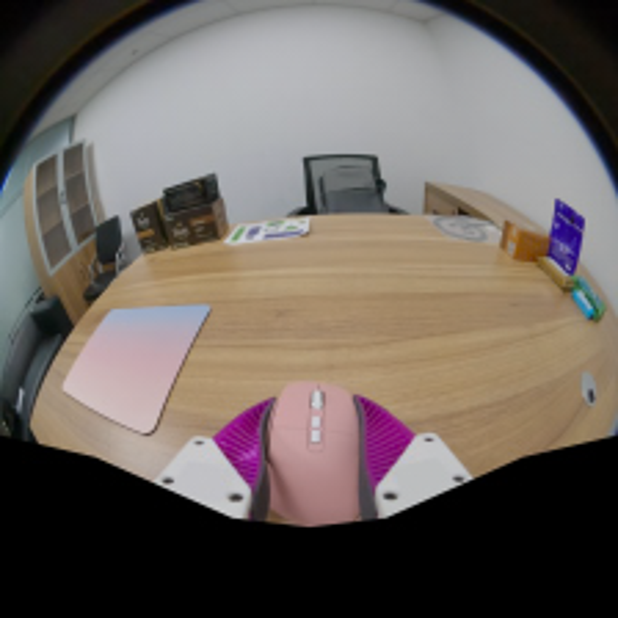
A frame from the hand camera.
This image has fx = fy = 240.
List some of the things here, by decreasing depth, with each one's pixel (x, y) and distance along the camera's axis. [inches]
1. black chair: [346, 183]; 42.9 in
2. colorful paper sheet: [296, 227]; 21.9 in
3. black cardboard box: [208, 222]; 20.8 in
4. black cardboard box: [147, 222]; 20.8 in
5. black cardboard box: [205, 188]; 19.1 in
6. pink blue mouse pad: [125, 373]; 9.2 in

